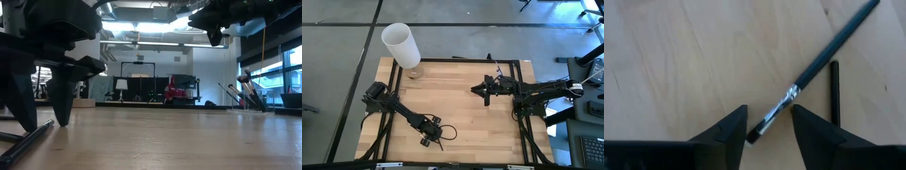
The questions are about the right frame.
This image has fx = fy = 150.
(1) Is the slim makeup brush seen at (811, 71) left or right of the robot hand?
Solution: right
